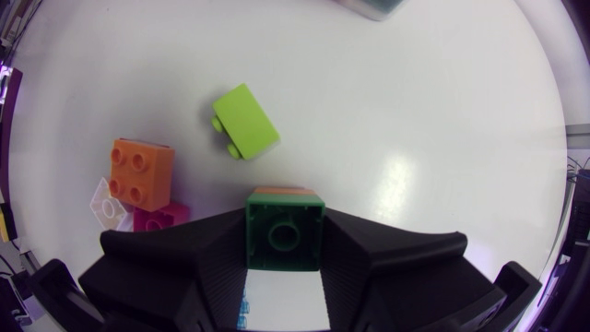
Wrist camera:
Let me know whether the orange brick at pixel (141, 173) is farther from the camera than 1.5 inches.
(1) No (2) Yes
2
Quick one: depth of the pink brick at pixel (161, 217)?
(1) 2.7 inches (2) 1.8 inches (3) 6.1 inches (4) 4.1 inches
4
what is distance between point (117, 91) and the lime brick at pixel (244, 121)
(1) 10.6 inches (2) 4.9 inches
2
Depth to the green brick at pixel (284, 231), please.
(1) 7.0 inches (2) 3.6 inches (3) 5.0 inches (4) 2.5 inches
2
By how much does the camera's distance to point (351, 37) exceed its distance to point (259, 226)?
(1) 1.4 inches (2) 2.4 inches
1
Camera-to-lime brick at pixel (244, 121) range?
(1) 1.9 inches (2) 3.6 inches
2
